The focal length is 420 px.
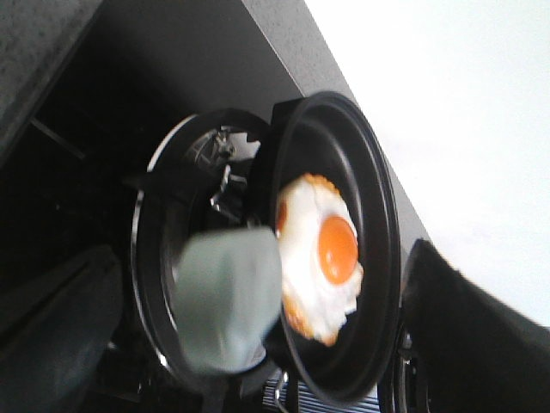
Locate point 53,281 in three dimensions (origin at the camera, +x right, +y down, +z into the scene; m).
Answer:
(-0.043, 0.018, 0.082)

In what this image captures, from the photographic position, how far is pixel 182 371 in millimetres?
229

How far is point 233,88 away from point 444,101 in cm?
29.8

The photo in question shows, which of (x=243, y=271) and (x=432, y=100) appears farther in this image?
(x=432, y=100)

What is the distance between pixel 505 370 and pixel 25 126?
190 mm

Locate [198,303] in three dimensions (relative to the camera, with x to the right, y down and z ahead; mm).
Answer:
(-17, 26, 96)

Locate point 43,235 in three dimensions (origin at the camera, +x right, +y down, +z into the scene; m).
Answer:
(-0.099, 0.020, 0.181)

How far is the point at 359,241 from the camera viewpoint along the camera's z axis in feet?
1.018

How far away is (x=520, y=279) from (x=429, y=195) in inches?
14.12

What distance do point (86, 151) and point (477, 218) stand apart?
0.661m

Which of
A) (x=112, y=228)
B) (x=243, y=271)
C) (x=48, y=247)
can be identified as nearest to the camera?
(x=243, y=271)

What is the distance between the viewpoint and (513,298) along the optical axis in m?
0.952

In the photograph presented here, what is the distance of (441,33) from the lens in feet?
1.394

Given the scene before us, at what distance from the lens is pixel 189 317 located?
97mm

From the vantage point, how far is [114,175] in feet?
0.704

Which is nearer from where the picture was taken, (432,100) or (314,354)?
(314,354)

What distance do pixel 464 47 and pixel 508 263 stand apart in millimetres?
542

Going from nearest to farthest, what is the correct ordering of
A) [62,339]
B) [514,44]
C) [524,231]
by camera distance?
[62,339]
[514,44]
[524,231]

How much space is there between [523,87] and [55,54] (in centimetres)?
45.4

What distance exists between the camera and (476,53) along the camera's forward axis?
1.429ft

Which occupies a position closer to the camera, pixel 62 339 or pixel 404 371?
pixel 62 339

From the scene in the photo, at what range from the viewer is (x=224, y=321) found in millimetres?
96

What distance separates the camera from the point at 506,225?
0.703 metres
